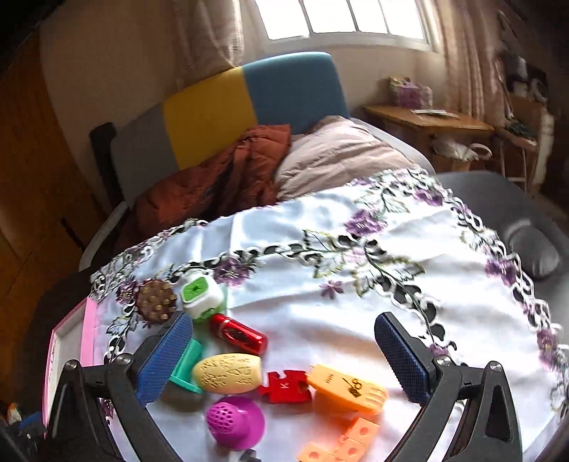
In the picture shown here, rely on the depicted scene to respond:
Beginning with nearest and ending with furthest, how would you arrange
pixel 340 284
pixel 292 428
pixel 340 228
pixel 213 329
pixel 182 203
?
1. pixel 292 428
2. pixel 213 329
3. pixel 340 284
4. pixel 340 228
5. pixel 182 203

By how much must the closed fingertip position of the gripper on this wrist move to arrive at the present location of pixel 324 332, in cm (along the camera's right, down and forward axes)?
(4.0, 4.8, 7.9)

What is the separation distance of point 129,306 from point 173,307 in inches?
5.31

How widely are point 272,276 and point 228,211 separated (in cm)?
37.8

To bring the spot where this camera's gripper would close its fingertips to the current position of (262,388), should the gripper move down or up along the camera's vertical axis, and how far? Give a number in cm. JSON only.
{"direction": "down", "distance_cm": 8.8}

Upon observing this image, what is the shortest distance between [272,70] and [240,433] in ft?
3.243

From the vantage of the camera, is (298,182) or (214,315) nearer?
(214,315)

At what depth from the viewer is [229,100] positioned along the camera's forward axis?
0.694 m

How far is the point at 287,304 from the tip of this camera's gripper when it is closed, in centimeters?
11.7

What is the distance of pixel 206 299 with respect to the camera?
22.3 cm

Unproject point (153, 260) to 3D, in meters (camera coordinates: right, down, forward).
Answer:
(-0.251, 0.022, 0.373)

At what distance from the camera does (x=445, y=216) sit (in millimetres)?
272

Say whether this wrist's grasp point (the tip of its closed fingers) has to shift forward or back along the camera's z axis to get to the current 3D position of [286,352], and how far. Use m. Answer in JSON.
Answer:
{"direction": "forward", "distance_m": 0.073}

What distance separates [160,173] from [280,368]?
94.2 cm

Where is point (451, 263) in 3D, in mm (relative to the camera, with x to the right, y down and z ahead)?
(213, 18, 216)

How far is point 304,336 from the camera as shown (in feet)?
0.690

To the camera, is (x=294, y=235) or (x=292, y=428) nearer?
(x=292, y=428)

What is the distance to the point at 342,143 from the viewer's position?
1.618 ft

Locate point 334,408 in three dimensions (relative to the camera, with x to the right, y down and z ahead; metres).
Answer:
(0.044, 0.139, 0.149)

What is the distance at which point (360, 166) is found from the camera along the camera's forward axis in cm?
44.8

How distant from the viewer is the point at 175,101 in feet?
2.253

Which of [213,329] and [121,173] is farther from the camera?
[121,173]

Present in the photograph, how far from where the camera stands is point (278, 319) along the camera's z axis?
9.10 inches

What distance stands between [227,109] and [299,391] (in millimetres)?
897

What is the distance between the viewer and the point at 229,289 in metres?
0.277

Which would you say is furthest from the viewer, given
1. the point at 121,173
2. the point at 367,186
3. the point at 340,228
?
the point at 121,173
